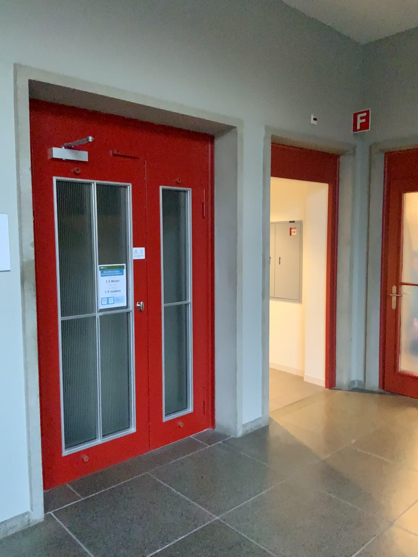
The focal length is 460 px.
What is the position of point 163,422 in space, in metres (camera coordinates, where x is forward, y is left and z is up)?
(3.52, 0.34, -1.14)

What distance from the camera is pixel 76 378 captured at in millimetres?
3068

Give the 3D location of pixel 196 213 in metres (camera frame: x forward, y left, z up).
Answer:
(3.61, 0.09, 0.46)

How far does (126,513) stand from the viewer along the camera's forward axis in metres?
2.63

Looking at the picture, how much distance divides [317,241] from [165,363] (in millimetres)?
2192

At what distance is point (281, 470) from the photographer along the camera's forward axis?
310cm

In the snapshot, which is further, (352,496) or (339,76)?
(339,76)

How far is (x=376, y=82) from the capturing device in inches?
180

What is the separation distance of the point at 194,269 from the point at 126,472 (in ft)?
5.00

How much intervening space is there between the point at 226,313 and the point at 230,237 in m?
0.61

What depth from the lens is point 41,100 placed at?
8.81 ft

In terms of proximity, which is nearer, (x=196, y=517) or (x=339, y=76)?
(x=196, y=517)

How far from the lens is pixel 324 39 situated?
4242mm

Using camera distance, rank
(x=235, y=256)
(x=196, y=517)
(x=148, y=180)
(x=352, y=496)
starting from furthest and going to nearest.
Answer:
(x=235, y=256)
(x=148, y=180)
(x=352, y=496)
(x=196, y=517)

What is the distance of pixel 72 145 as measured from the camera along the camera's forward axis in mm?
2889

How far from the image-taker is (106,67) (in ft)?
8.96

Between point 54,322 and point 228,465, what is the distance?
152 cm

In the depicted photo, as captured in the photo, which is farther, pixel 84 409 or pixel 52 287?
pixel 84 409

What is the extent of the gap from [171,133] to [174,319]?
4.61ft

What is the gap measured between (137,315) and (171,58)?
1.75 m

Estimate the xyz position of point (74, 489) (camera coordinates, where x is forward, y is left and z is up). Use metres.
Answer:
(2.87, 0.83, -1.34)

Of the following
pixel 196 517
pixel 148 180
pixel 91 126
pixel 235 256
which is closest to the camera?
pixel 196 517

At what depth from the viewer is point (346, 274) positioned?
15.3ft
